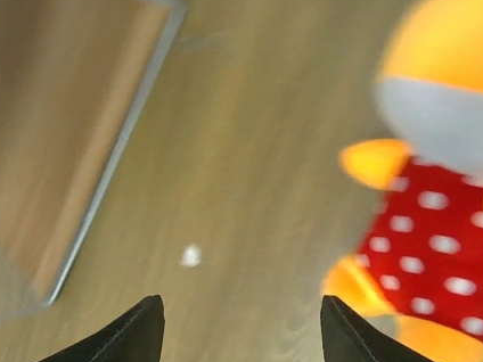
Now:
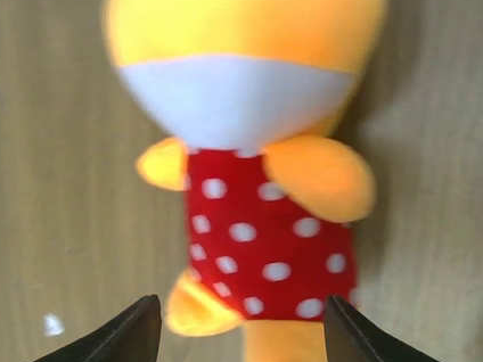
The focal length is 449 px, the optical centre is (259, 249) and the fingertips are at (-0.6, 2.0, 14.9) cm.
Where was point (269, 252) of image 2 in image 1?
[460, 268]
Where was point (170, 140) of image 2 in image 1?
[388, 143]
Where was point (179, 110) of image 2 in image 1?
[437, 130]
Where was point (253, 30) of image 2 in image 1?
out of view
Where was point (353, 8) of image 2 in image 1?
out of view
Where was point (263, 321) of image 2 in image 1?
[424, 321]
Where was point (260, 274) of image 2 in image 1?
[442, 283]
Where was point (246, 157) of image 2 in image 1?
[472, 185]
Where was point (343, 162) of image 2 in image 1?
out of view
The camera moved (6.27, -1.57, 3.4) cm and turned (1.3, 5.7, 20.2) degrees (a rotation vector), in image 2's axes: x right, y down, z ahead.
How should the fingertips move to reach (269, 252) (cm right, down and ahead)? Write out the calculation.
In image 1: (460, 268)
Lens distortion: small
With the camera's turn undone = (460, 268) rotated by (-1.3, -5.7, -20.2) degrees = (405, 217)
Shift in x = 405 - 269 = 136 px
Pixels from centre = 405 - 259 = 146 px
Depth = (focal length * move right - pixels from centre * move ahead) / shift = (449 * 6.27 - 146 * 3.4) / 136 = (2815.23 - 496.4) / 136 = 2318.83 / 136 = 17.1 cm
Right of the camera = (x - centre x) * depth / focal length = (269 - 259) * 17.1 / 449 = 0.4 cm
Down from the camera = (y - centre y) * depth / focal length = (252 - 249) * 17.1 / 449 = 0.1 cm
From the fingertips = (right, down, depth) - fingertips = (0.4, 0.1, 17.1) - (-0.6, 2.0, 14.9) = (1.0, -1.9, 2.2) cm
Between the fingers? no
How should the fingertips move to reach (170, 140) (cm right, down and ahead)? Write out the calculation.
In image 1: (388, 143)
Lens distortion: small
With the camera's turn undone = (388, 143) rotated by (-1.3, -5.7, -20.2) degrees = (300, 126)
Shift in x = 300 - 170 = 130 px
Pixels from centre = 300 - 259 = 41 px
Depth = (focal length * move right - pixels from centre * move ahead) / shift = (449 * 6.27 - 41 * 3.4) / 130 = (2815.23 - 139.4) / 130 = 2675.83 / 130 = 20.6 cm
Right of the camera = (x - centre x) * depth / focal length = (170 - 259) * 20.6 / 449 = -4.1 cm
Down from the camera = (y - centre y) * depth / focal length = (140 - 249) * 20.6 / 449 = -5.0 cm
From the fingertips = (right, down, depth) - fingertips = (-4.1, -5.0, 20.6) - (-0.6, 2.0, 14.9) = (-3.5, -7.0, 5.7) cm
Between the fingers? no
